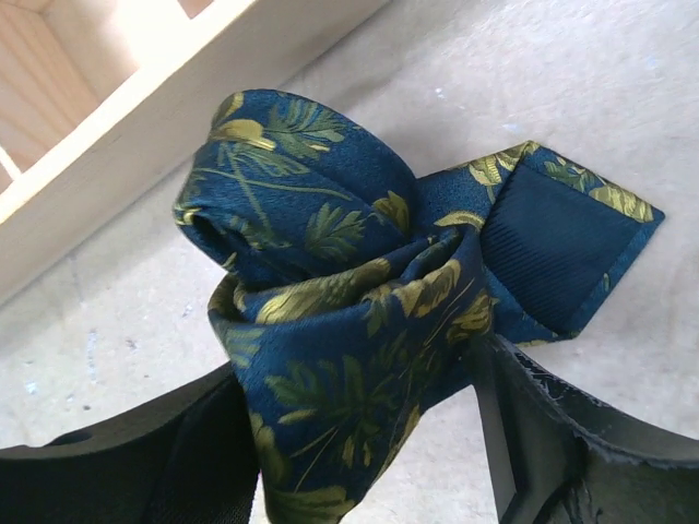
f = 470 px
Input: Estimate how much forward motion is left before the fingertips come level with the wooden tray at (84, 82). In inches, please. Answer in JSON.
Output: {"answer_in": 4}
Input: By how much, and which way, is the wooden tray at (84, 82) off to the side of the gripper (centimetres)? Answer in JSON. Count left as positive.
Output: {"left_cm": 12}
